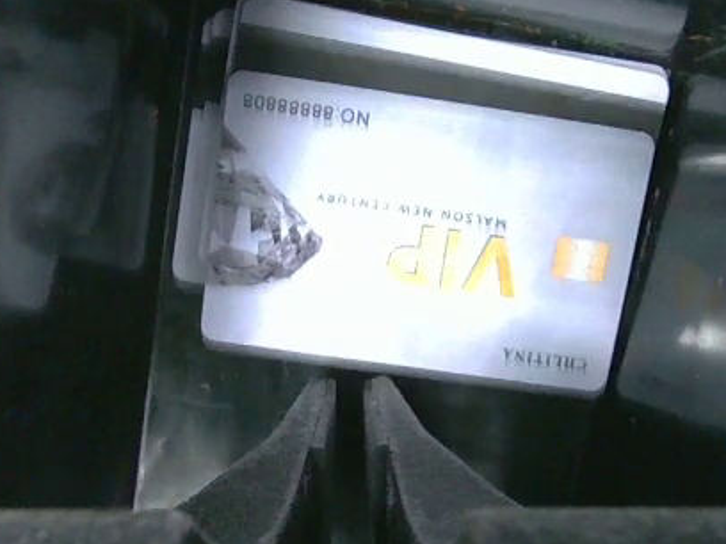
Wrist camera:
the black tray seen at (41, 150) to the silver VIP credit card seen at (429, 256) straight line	8.2 cm
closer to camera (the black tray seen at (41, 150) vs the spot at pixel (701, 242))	the black tray seen at (41, 150)
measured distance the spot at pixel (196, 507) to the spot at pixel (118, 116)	6.2 cm
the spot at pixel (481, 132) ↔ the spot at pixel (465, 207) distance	1.5 cm
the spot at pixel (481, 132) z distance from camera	14.4 cm
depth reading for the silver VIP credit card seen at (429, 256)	14.7 cm
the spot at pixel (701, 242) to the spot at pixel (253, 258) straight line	8.8 cm
